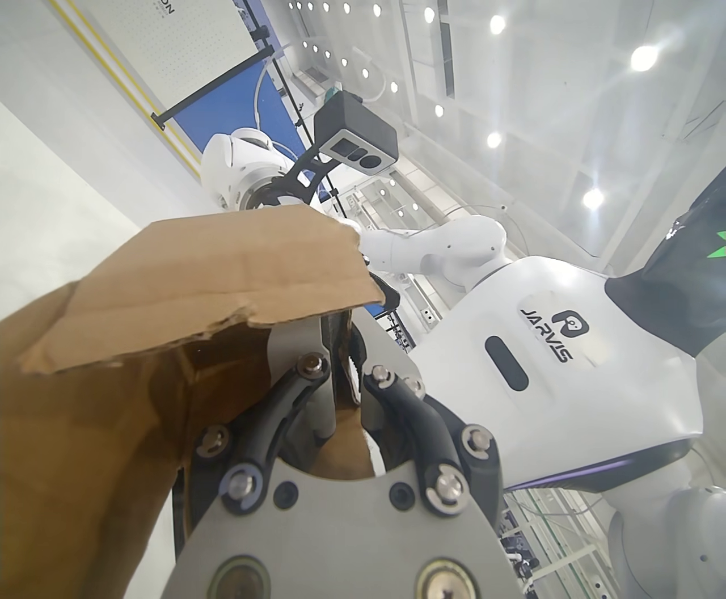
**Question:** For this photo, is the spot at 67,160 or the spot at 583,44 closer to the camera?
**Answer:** The spot at 67,160 is nearer the lens.

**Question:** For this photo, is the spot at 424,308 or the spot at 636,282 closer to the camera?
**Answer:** The spot at 636,282 is nearer the lens.

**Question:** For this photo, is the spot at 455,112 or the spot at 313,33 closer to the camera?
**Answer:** The spot at 455,112 is nearer the lens.

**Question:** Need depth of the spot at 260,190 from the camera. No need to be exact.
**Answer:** Around 0.3 meters.

